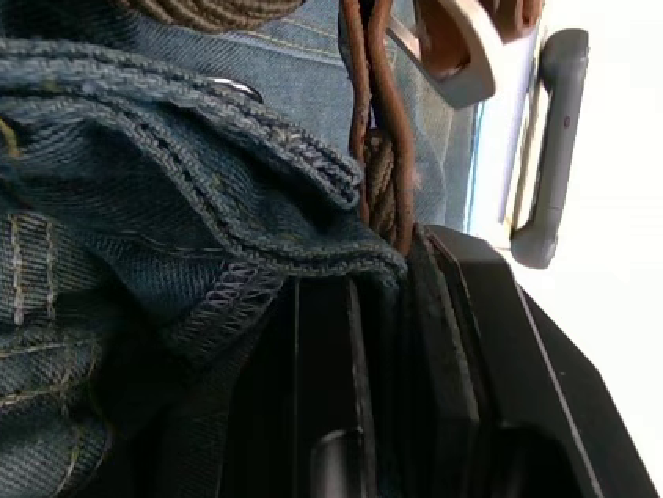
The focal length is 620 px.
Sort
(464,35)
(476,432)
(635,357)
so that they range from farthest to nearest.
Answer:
(635,357)
(464,35)
(476,432)

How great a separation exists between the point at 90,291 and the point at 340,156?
5.2cm

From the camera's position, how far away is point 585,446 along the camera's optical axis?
5.9 cm

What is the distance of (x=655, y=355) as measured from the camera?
0.620m

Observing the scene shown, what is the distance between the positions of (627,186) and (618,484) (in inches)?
26.30

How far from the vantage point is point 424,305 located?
0.070 metres

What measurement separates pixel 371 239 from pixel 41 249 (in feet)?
0.163

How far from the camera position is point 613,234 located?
65.0cm

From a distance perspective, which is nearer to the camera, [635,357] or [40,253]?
[40,253]

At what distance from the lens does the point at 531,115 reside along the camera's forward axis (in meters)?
0.579

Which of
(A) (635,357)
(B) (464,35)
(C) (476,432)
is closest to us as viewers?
(C) (476,432)

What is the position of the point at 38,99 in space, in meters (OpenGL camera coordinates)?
(-0.029, 0.015, -0.061)

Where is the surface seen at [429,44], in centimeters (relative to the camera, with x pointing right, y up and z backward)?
(1.3, 2.7, -8.3)

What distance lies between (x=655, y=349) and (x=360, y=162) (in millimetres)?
640

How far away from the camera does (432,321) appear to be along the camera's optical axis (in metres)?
0.068

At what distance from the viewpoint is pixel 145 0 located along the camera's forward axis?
0.067 m

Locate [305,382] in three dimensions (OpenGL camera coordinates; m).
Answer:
(-0.003, -0.013, -0.062)

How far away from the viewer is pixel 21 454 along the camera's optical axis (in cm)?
8.6

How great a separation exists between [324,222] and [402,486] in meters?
0.033

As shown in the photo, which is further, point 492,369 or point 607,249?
point 607,249

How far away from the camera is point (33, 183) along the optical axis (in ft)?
0.236

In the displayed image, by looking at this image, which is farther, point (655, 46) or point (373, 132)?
point (655, 46)
